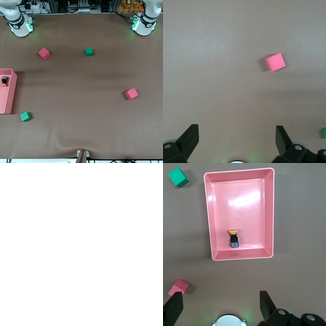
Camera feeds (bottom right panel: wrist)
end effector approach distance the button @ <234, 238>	41.4 cm
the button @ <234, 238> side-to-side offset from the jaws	3.4 cm to the right
